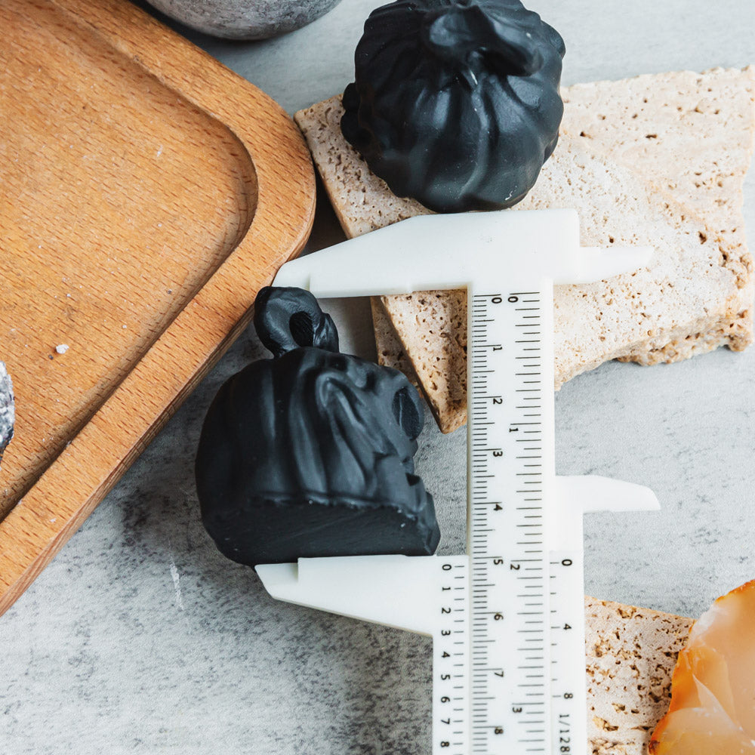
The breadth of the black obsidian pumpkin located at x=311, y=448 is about 4.4 cm.
